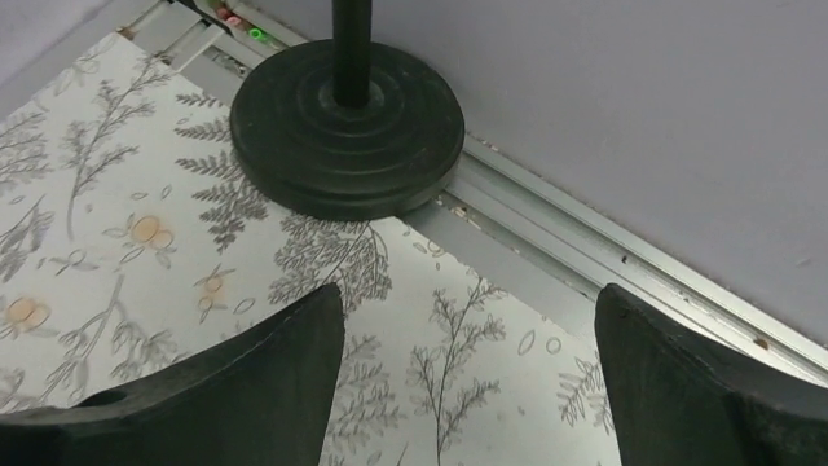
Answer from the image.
From the wrist camera view, how far is the stand pole seen at [349, 73] from the fingertips in cm? Digits only.
Answer: 13.8
